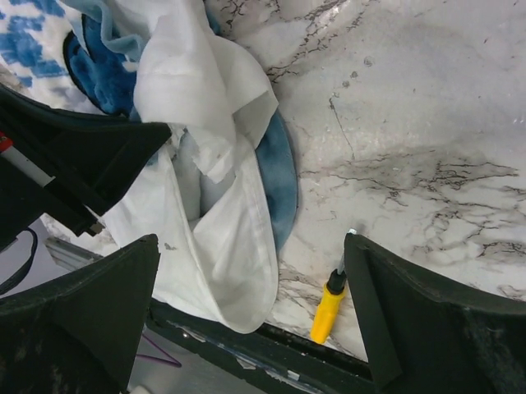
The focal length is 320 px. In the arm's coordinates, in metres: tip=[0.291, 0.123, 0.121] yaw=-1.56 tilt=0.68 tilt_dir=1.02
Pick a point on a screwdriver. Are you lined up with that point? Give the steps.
Screwdriver: pixel (329, 308)
Going straight down, the gripper lands at: (345, 161)
Gap right in the picture ≈ 0.005 m, ignoring height (the point only appears left of the landing spot because of the viewpoint)
Gap up in the picture ≈ -0.134 m
Picture right, in the arm's axes = (cos(yaw), sin(yaw)) = (cos(-1.56), sin(-1.56)) = (0.011, -1.000)
Picture up, in the arm's axes = (-sin(yaw), cos(yaw)) = (1.000, 0.011)
Move = gap right × picture right + gap up × picture up = 0.005 × (0.011, -1.000) + (-0.134) × (1.000, 0.011) = (-0.134, -0.006) m
New position = tip + move = (0.291, 0.123) + (-0.134, -0.006) = (0.157, 0.117) m
Length of the move = √((-0.134)² + (-0.006)²) = 0.134 m
Lined up (within 0.02 m)? 0.134 ≥ 0.02, so no
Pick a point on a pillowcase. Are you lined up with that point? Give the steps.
Pillowcase: pixel (214, 164)
Going straight down, the gripper lands at: (345, 161)
Gap right in the picture ≈ -0.079 m
Gap up in the picture ≈ -0.002 m
Picture right, in the arm's axes = (cos(yaw), sin(yaw)) = (cos(-1.56), sin(-1.56)) = (0.011, -1.000)
Picture up, in the arm's axes = (-sin(yaw), cos(yaw)) = (1.000, 0.011)
Move = gap right × picture right + gap up × picture up = -0.079 × (0.011, -1.000) + (-0.002) × (1.000, 0.011) = (-0.003, 0.079) m
New position = tip + move = (0.291, 0.123) + (-0.003, 0.079) = (0.288, 0.202) m
Length of the move = √((-0.003)² + 0.079²) = 0.079 m
Lined up (within 0.02 m)? 0.079 ≥ 0.02, so no
